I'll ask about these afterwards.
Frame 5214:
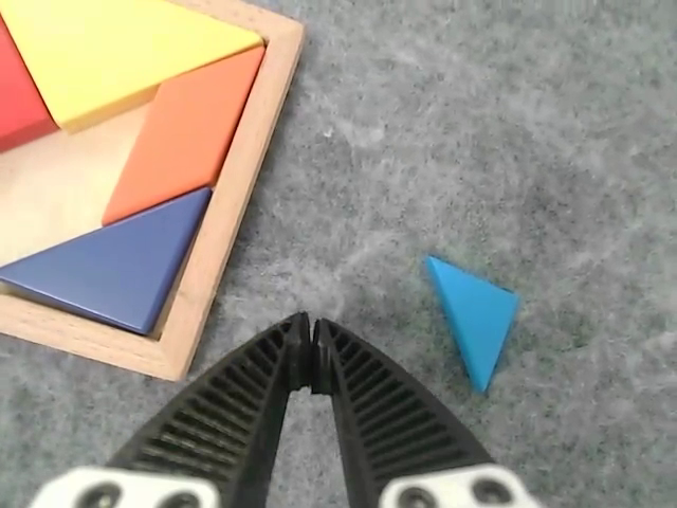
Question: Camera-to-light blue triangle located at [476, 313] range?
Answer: 16.0 cm

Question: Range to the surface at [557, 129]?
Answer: 17.8 cm

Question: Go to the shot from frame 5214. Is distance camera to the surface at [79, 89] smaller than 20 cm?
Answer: Yes

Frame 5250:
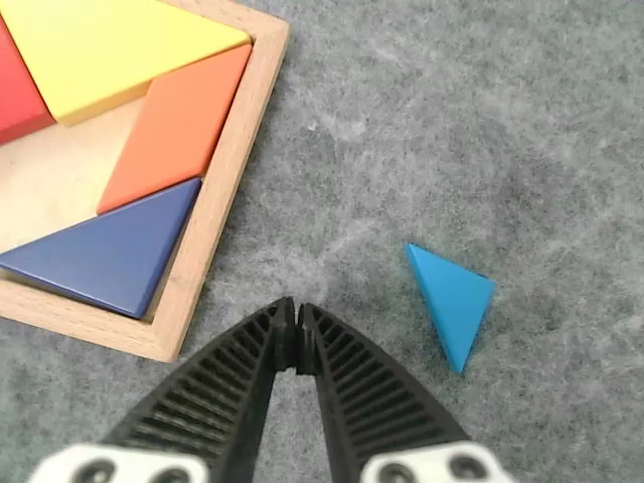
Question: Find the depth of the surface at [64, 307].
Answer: 13.8 cm

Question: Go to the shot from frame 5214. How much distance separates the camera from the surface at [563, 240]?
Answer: 17.4 cm

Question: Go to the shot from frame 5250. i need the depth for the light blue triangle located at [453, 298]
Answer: 16.0 cm

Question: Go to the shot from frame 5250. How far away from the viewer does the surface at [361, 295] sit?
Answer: 16.2 cm

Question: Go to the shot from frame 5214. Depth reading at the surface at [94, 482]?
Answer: 7.2 cm

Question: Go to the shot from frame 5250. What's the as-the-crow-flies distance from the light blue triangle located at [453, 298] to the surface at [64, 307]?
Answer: 12.5 cm

